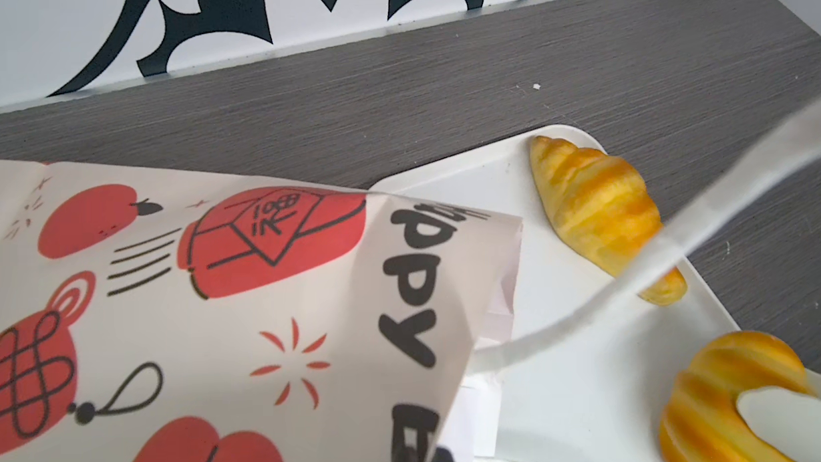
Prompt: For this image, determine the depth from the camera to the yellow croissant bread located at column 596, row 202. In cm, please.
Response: 31.4

